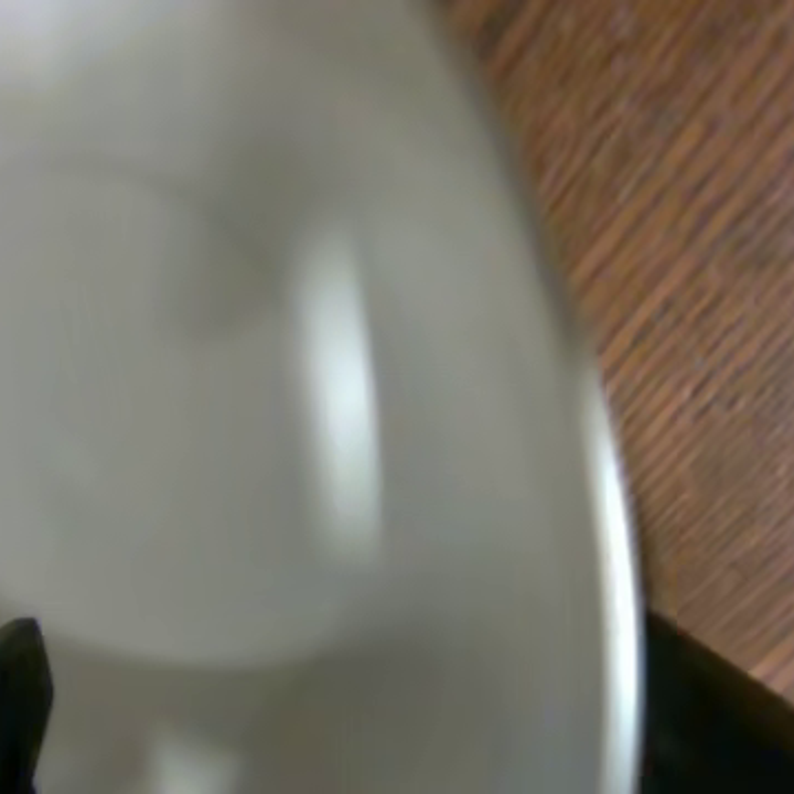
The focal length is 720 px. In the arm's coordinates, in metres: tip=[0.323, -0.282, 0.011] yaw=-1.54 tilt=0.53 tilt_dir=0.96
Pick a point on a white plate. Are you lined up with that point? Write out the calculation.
White plate: at (131, 230)
Where the gripper would land: (379, 594)
Error right in the image ≈ -0.044 m
Error up in the image ≈ 0.058 m
Image right, in the arm's axes = (cos(yaw), sin(yaw)) = (cos(-1.54), sin(-1.54)) = (0.031, -1.000)
Image up, in the arm's axes = (-sin(yaw), cos(yaw)) = (1.000, 0.031)
Move = error right × image right + error up × image up = -0.044 × (0.031, -1.000) + 0.058 × (1.000, 0.031) = (0.057, 0.046) m
New position = tip + move = (0.323, -0.282) + (0.057, 0.046) = (0.380, -0.236) m
Length of the move = √(0.057² + 0.046²) = 0.073 m
Lined up (within 0.02 m)? 0.073 ≥ 0.02, so no
